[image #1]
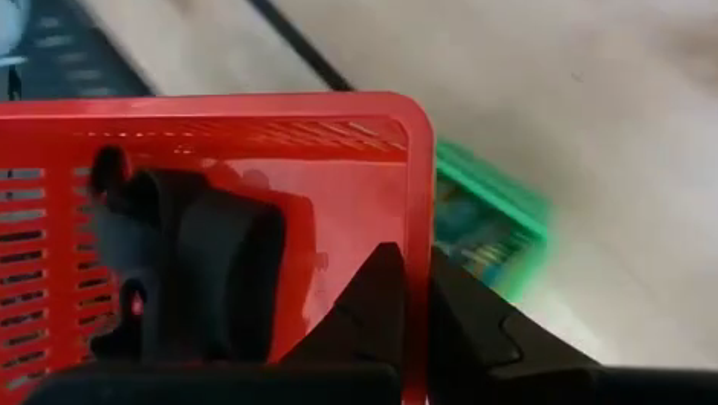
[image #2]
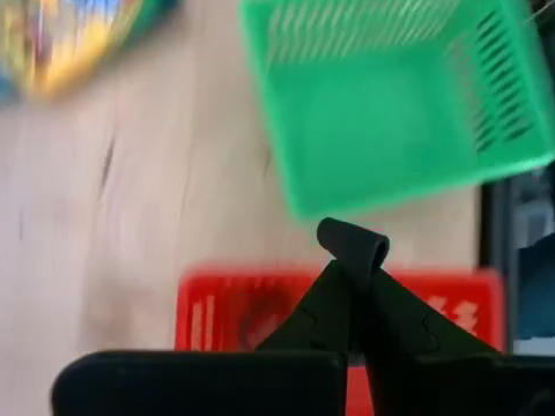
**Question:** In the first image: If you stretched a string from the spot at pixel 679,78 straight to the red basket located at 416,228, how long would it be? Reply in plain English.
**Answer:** The spot at pixel 679,78 and the red basket located at 416,228 sit about 0.225 m from each other.

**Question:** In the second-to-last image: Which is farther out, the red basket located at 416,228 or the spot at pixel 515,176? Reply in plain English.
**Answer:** Of the red basket located at 416,228 and the spot at pixel 515,176, the more distant from the viewpoint is the spot at pixel 515,176.

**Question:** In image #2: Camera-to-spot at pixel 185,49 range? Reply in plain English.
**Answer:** The estimated depth of the spot at pixel 185,49 from the camera is 0.226 m.

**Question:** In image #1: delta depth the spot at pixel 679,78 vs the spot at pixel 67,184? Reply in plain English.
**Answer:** Along the optical axis, the spot at pixel 679,78 is offset behind the spot at pixel 67,184 by 0.088 m.

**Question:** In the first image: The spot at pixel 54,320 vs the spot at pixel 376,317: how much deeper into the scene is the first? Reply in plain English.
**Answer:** The difference in camera distance, the spot at pixel 54,320 minus the spot at pixel 376,317, is 0.080 m.

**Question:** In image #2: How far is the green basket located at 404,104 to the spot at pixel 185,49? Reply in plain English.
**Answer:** The distance from the green basket located at 404,104 to the spot at pixel 185,49 is 0.140 m.

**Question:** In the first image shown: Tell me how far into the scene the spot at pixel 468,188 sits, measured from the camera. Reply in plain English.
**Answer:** From where the picture was taken, the spot at pixel 468,188 is about 0.291 m away.

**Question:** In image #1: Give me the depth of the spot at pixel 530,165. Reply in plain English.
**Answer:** The distance between the lens and the spot at pixel 530,165 is 0.301 m.

